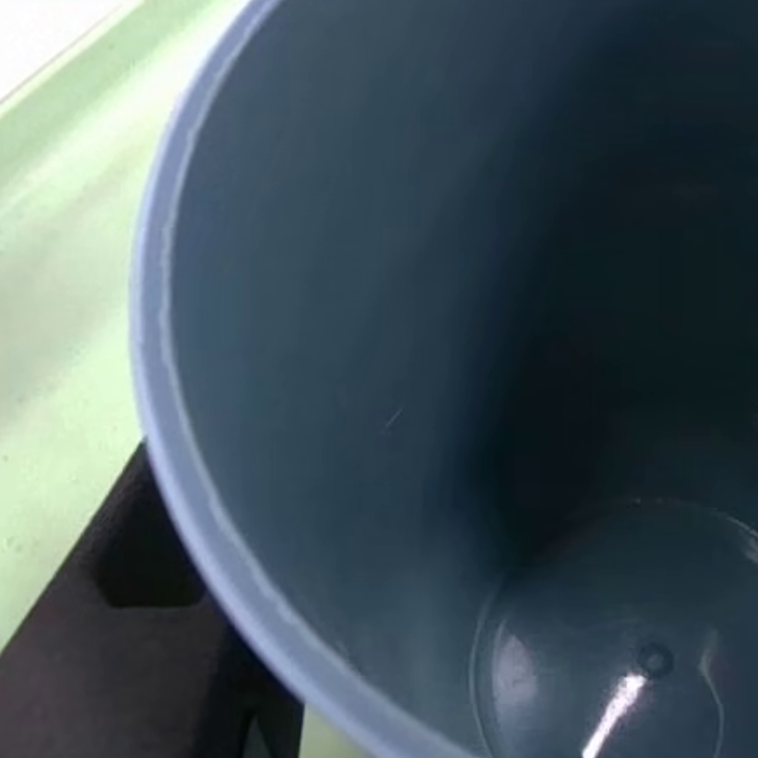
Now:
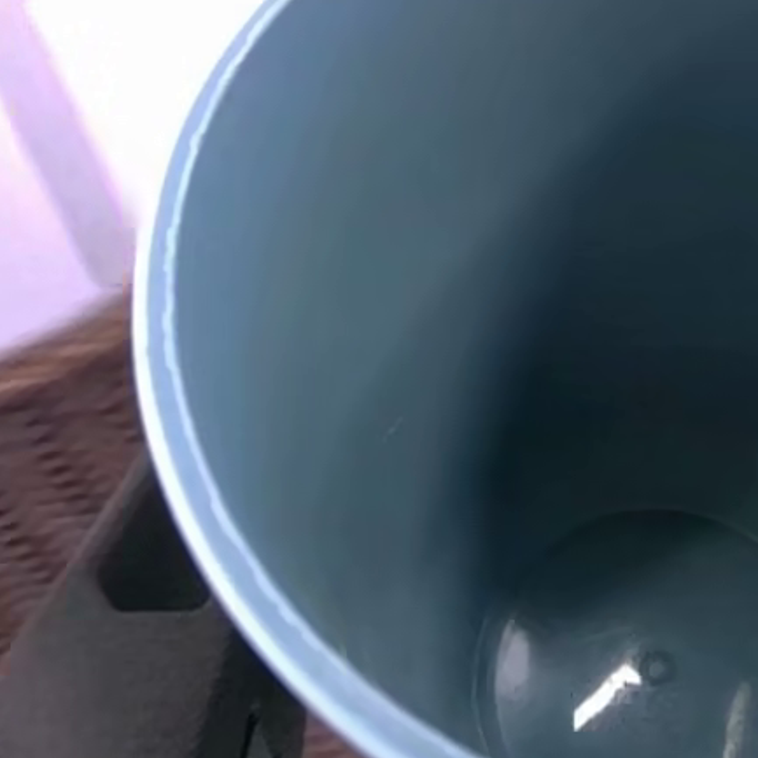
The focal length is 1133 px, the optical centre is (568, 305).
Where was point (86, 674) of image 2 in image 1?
on the gripper
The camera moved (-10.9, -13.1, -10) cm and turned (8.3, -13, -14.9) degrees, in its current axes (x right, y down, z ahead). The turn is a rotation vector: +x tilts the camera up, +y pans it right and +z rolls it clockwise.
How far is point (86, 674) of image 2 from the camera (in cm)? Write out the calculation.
Match in image 1: it moves with the camera, so can't triangulate
Depth ≈ 8.1 cm
